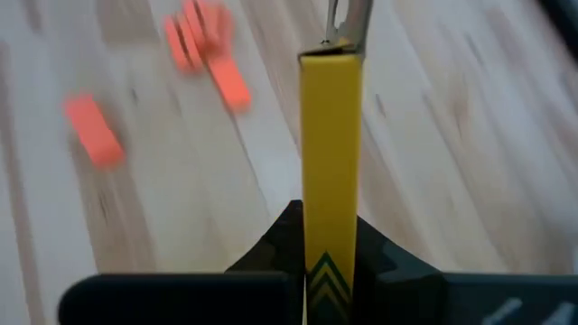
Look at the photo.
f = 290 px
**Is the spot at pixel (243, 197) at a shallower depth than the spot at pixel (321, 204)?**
no

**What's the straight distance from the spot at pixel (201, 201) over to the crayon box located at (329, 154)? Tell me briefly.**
The spot at pixel (201, 201) and the crayon box located at (329, 154) are 20.1 centimeters apart.

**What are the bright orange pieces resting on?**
The orange pieces are on a surface with a wood-plank pattern.

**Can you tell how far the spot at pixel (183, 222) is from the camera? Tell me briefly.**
The camera sees the spot at pixel (183, 222) at a depth of 23.4 centimeters.

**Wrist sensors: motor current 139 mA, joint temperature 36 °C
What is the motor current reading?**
139 mA

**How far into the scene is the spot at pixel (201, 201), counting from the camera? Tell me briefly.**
From the lens, the spot at pixel (201, 201) is about 24.1 centimeters away.

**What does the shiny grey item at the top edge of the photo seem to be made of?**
Metal

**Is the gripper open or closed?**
Closed on a yellow object

